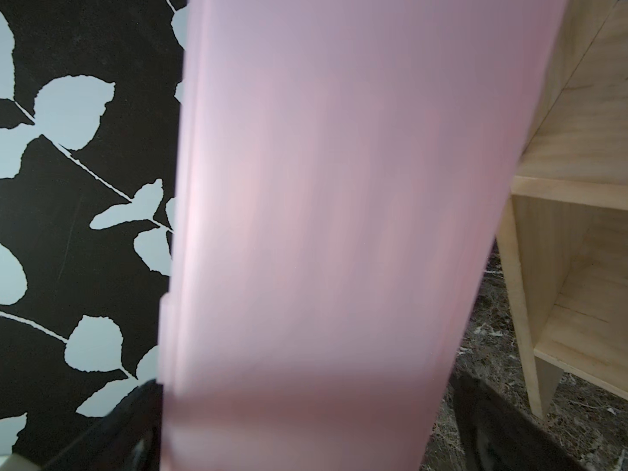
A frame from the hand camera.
which direction should the robot hand go, and how much, to face the pink case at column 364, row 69 straight on
[A] 0.011 m to the right, 0.088 m down [B] 0.011 m to the right, 0.088 m up
Answer:
B
How far forward is the pink case, measured from the fingertips along where the gripper points?
Answer:
0.006 m
